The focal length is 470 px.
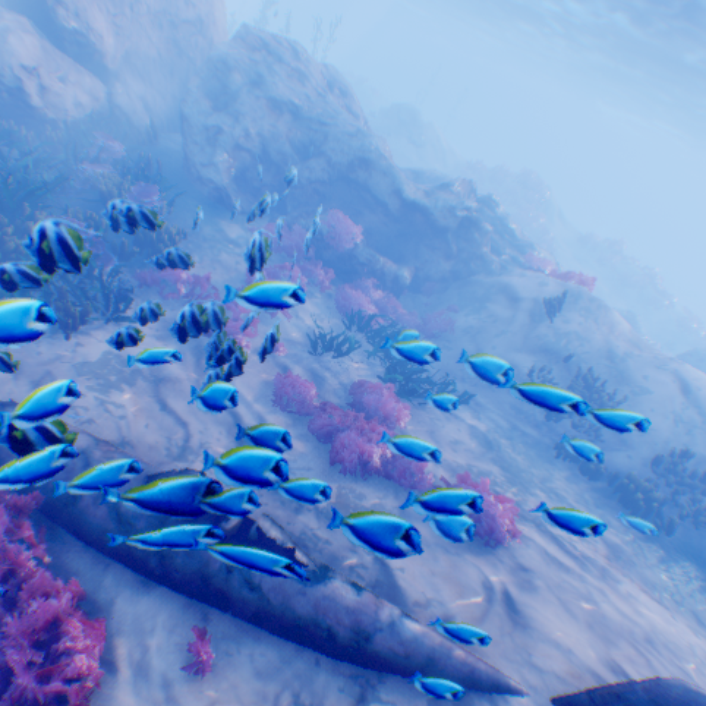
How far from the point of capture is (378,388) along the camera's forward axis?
38.2 ft

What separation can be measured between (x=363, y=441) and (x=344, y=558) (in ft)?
7.96

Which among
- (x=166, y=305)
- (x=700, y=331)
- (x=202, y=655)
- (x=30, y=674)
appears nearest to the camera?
(x=30, y=674)

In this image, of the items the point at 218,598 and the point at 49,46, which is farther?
the point at 49,46

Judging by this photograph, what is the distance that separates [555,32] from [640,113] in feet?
70.4

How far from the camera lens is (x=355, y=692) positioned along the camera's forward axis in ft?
17.2

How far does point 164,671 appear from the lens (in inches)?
198

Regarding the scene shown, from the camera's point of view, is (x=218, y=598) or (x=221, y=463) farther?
(x=218, y=598)

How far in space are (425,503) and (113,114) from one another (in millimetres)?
16925

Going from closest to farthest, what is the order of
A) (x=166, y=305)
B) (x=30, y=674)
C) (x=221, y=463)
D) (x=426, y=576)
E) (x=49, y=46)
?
(x=221, y=463) < (x=30, y=674) < (x=426, y=576) < (x=166, y=305) < (x=49, y=46)

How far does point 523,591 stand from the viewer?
7003mm

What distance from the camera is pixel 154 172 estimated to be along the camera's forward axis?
48.4 ft

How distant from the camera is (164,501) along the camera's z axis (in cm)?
345

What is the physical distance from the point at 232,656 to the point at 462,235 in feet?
50.4

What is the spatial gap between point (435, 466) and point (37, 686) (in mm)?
7459

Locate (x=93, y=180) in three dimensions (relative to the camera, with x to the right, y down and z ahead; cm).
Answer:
(-689, -452, 1245)

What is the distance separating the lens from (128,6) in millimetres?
16004

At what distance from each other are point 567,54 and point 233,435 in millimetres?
45664

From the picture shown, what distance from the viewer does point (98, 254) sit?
10.7 m

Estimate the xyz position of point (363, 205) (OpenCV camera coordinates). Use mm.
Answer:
(365, -5196, 17039)

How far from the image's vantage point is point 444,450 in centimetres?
1091

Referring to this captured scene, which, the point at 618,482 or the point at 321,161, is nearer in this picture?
the point at 618,482

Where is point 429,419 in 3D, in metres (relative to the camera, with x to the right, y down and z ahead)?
(1.95, 1.74, 12.00)
